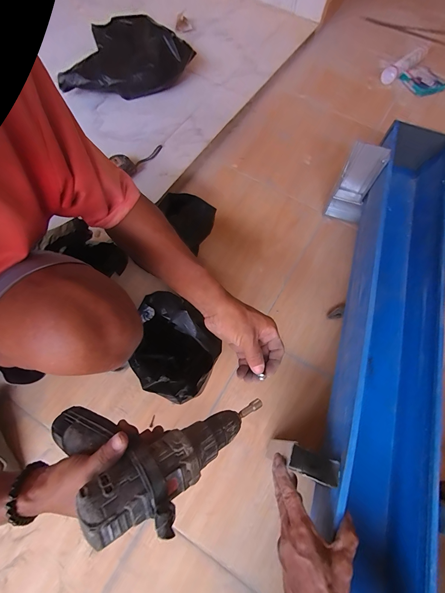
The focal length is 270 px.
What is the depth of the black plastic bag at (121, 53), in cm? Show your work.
Edges: (59, 73), (182, 73)
Physical size: about 38.1 cm
Size in pixels = 182 - 59 = 123 px
Distance from the camera = focal length * physical size / size in pixels = 270 * 38.1 / 123 = 83.6 cm
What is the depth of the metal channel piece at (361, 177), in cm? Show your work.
Edges: (374, 145), (341, 220)
Physical size: about 20.2 cm
Size in pixels = sqrt((374 - 341)^2 + (220 - 145)^2) = 82 px
Distance from the camera = focal length * physical size / size in pixels = 270 * 20.2 / 82 = 66.5 cm
